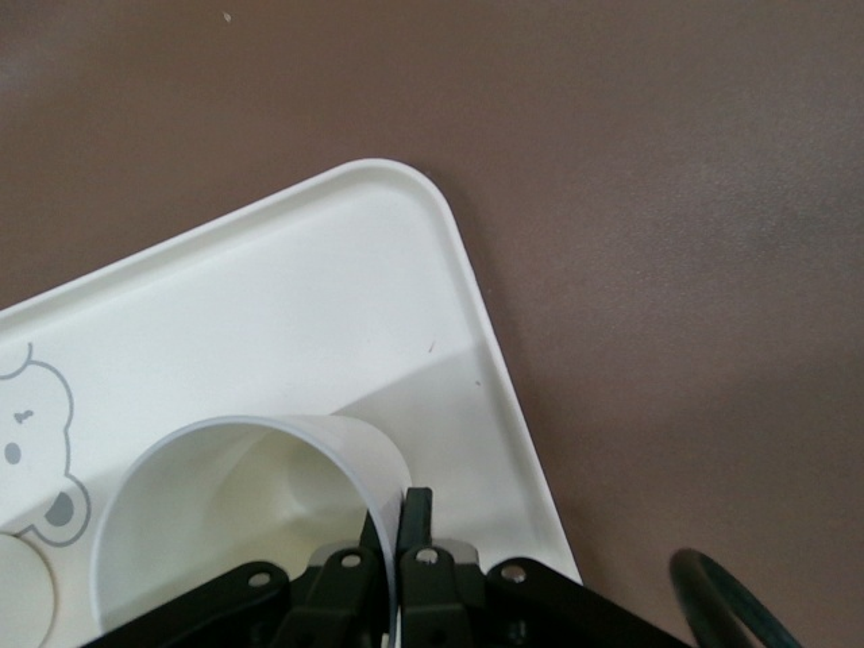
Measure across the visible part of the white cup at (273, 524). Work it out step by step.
Real span ≈ 8.3 cm
Endpoints: (101, 520), (397, 528)
Apparent span = √((397 − 101)² + (528 − 520)²) = 296 px
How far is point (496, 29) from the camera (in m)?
0.20
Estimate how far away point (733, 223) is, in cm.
18.6
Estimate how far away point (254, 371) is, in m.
0.21
